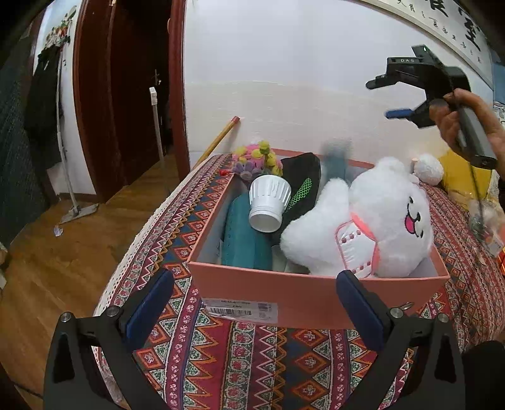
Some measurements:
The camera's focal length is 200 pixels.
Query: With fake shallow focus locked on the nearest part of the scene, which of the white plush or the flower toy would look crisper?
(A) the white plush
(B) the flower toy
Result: A
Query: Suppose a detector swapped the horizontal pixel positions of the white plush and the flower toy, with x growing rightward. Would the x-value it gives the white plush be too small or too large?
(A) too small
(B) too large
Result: A
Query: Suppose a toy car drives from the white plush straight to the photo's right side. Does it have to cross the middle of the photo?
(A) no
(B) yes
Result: A
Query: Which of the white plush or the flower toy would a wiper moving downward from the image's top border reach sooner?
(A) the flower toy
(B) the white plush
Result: A
